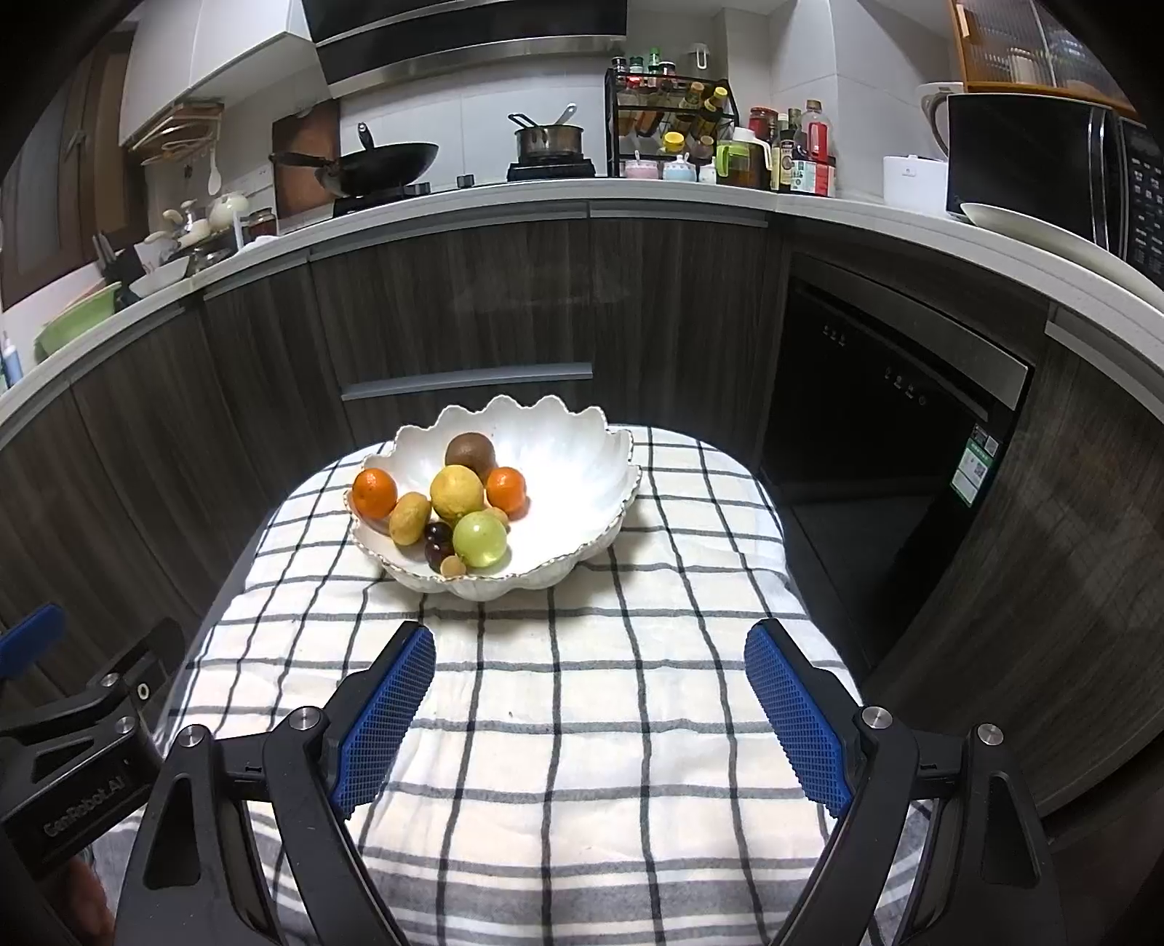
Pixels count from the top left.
Q: Which of these is closer to the viewer: the dark grapes at <436, 549> or the white scalloped bowl at <582, 466>?
A: the white scalloped bowl
B: the dark grapes
A: B
Q: Estimate the green fruit at <480, 539>'s real width, not how big it looks in the image.
A: 4.7cm
B: 2.3cm
A: A
Q: What's the range from the camera to the yellow fruit at <456, 493>?
A: 21.1cm
B: 40.8cm
A: B
Q: i need the depth for the green fruit at <480, 539>
A: 37.4cm
B: 74.4cm
C: 52.7cm
A: A
